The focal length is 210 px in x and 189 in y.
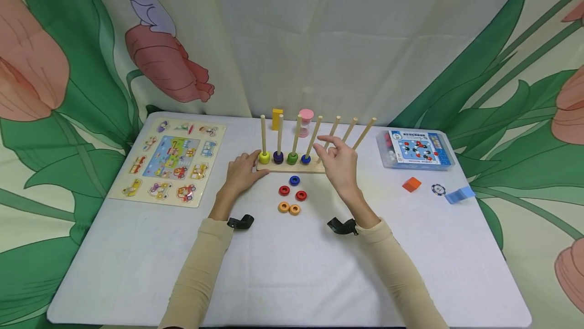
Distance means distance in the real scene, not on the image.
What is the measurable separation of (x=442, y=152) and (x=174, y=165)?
785 mm

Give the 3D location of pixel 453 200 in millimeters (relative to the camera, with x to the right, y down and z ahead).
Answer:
(466, 111, 604)

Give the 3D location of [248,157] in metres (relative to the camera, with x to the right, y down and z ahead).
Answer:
(-0.112, -0.021, 0.584)

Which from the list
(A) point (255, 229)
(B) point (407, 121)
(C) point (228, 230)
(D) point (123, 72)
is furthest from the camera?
(B) point (407, 121)

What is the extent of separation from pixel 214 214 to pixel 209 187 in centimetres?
11.7

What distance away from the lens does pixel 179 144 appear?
2.055 feet

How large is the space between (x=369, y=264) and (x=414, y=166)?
0.345 m

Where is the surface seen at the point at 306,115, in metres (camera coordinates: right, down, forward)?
(0.049, -0.154, 0.601)

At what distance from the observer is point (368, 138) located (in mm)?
705

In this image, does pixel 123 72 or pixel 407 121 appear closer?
pixel 123 72

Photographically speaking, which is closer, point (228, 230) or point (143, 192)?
point (228, 230)

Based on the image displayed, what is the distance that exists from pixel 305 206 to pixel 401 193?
0.292 meters

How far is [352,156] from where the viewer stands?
1.399ft

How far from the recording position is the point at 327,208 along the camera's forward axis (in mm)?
556

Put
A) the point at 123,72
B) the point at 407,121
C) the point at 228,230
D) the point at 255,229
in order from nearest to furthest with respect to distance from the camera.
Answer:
the point at 228,230 < the point at 255,229 < the point at 123,72 < the point at 407,121

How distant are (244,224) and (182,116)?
0.449 metres

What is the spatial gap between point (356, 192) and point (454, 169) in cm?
44.0

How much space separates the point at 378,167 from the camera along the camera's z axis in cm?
64.7

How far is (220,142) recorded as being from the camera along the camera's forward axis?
0.649 metres

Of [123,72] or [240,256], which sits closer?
[240,256]

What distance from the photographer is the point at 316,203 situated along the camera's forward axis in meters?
0.567

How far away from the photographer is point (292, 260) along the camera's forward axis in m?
0.487

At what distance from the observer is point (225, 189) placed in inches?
19.84
